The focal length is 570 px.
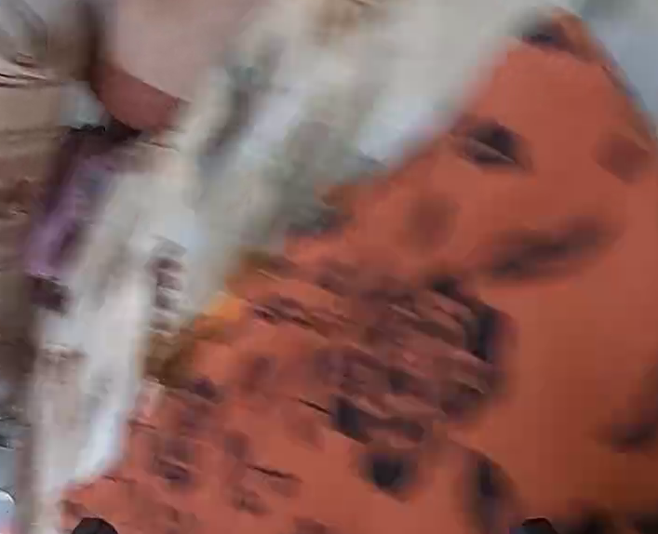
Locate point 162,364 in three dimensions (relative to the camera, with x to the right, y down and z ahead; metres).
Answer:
(-0.112, 0.063, 0.369)

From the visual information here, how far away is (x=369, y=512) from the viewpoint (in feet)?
0.530

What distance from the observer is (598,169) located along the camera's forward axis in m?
0.144

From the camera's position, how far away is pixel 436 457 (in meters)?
0.151

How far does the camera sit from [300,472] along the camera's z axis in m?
0.199

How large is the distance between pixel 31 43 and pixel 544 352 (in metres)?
0.579

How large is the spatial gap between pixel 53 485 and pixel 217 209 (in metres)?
0.439

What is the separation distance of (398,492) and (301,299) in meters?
0.114

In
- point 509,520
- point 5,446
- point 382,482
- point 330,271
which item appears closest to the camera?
point 509,520

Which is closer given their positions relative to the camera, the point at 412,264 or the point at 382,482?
the point at 382,482

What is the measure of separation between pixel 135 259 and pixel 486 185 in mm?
484

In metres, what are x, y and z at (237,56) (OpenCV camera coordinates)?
(-0.091, -0.219, 0.559)

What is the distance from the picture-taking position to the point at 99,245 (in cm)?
73.3

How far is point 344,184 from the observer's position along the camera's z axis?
0.310 meters

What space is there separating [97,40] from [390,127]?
50.6 cm

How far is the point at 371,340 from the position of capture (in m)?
0.198

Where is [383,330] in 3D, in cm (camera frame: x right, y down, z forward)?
(1.9, 2.2, 19.5)

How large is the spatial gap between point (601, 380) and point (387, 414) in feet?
0.244

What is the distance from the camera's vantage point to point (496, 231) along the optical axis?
0.562 feet

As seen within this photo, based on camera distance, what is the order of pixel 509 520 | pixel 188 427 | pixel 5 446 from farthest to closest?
1. pixel 5 446
2. pixel 188 427
3. pixel 509 520

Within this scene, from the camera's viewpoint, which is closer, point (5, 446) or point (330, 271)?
point (330, 271)

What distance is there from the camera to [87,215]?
0.727m

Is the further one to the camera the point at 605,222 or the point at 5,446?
the point at 5,446
